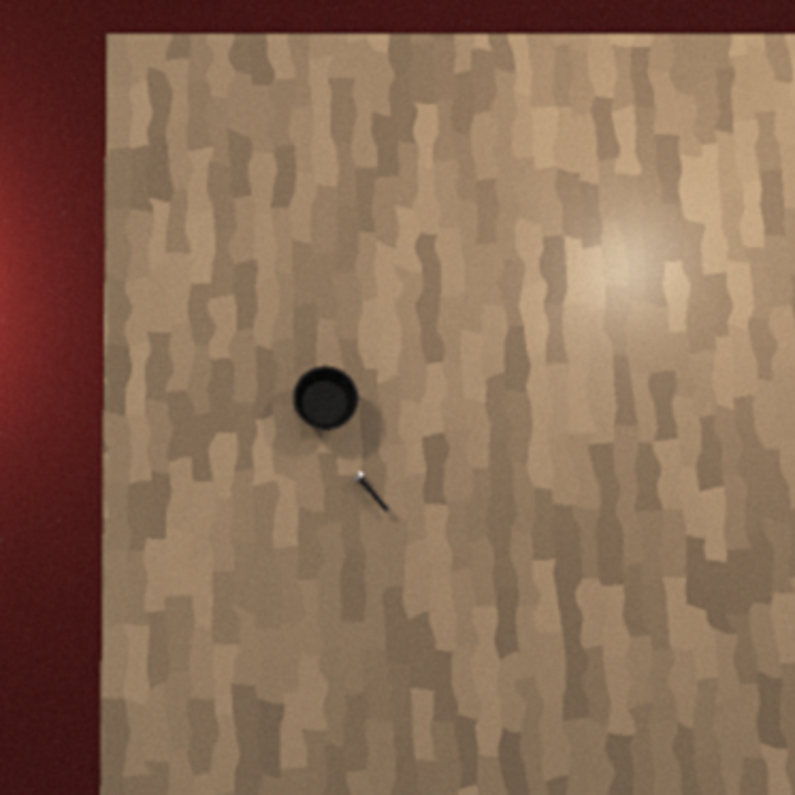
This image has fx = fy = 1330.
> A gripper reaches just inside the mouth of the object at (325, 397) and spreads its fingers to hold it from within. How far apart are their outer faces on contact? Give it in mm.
50
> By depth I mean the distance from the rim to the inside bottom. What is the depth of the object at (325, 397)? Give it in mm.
17
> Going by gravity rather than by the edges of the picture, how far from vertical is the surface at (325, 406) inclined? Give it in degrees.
90
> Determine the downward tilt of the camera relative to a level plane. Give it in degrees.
74
